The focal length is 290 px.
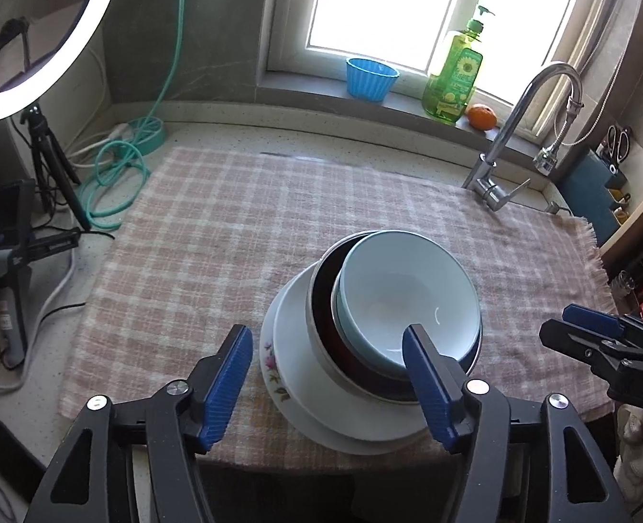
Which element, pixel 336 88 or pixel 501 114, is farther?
pixel 501 114

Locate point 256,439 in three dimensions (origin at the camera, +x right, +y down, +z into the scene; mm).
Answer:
(-59, 162, 227)

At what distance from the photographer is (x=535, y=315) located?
361 millimetres

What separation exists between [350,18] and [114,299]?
687mm

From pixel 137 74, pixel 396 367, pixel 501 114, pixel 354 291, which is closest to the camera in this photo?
pixel 396 367

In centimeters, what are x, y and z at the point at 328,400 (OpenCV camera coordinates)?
(0.5, 10.6, 20.6)

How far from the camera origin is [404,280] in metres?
0.227

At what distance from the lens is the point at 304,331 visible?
0.807ft

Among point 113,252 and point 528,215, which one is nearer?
point 113,252

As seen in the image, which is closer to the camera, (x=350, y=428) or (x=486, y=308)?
(x=350, y=428)

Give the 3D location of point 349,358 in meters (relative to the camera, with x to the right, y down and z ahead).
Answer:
(0.017, 0.060, 0.174)

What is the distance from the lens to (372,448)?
21.2 cm

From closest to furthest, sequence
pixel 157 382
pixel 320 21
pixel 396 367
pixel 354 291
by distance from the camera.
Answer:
pixel 396 367, pixel 354 291, pixel 157 382, pixel 320 21

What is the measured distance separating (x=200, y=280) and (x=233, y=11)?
46.4cm

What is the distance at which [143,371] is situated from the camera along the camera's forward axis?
240 mm

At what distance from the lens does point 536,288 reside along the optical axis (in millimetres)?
392

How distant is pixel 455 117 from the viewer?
1.789ft

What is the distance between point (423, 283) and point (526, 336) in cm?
25.2

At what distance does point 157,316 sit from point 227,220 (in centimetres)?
15.0

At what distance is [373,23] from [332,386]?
69.7 centimetres

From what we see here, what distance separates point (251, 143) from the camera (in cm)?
51.9

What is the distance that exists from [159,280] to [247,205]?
152 mm

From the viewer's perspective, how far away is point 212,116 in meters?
0.532
